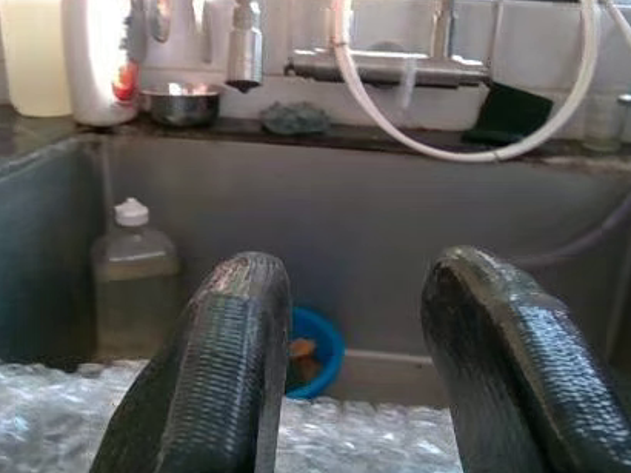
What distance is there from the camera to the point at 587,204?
56.6 centimetres

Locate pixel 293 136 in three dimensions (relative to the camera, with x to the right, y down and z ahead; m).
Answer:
(-0.021, -0.097, 0.596)

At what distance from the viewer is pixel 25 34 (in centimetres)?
59.1

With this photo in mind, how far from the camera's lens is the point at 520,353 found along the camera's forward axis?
6.8 centimetres

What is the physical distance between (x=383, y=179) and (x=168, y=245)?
0.221 metres

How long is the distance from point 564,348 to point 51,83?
2.071ft

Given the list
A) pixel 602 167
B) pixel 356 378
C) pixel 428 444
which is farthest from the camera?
pixel 356 378

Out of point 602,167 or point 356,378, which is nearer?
point 602,167

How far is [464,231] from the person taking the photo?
1.949ft

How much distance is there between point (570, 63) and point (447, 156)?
0.160 metres

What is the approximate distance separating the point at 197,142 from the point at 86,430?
460 mm

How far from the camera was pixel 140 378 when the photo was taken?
0.232 feet

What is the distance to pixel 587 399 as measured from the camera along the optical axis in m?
0.061

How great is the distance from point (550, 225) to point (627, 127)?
0.388ft

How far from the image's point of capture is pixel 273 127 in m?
0.595

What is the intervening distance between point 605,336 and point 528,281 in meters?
0.596

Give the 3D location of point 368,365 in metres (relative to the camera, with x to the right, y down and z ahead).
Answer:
(0.056, 0.135, 0.646)

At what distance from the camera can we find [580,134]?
593 mm

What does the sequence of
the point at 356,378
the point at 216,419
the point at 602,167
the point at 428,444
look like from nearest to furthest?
the point at 216,419 < the point at 428,444 < the point at 602,167 < the point at 356,378

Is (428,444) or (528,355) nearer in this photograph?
(528,355)

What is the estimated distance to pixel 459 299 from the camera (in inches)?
3.45

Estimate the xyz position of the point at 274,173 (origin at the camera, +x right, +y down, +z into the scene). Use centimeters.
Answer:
(-3.9, -6.2, 59.9)
